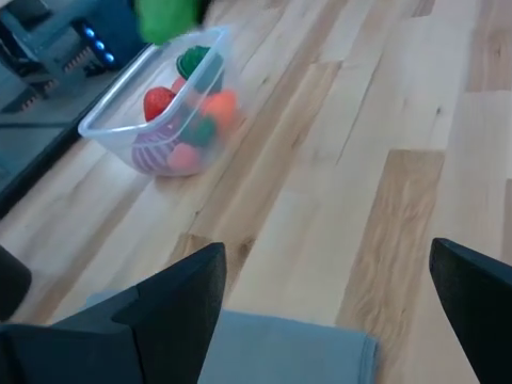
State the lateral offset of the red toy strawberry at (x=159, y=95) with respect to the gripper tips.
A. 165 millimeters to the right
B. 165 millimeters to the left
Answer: B. 165 millimeters to the left
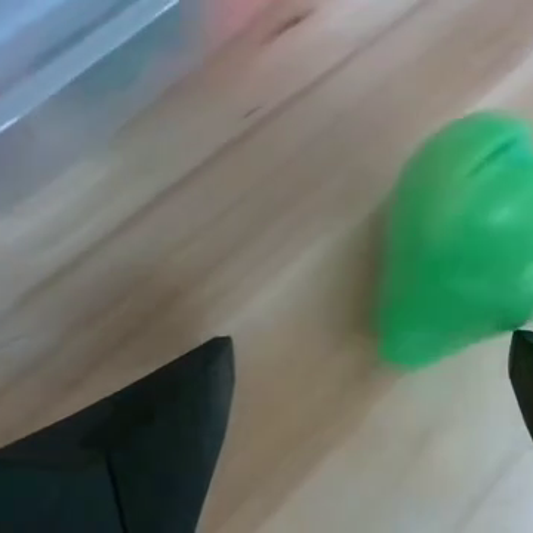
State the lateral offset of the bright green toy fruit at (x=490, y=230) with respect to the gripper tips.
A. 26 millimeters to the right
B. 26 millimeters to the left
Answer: A. 26 millimeters to the right
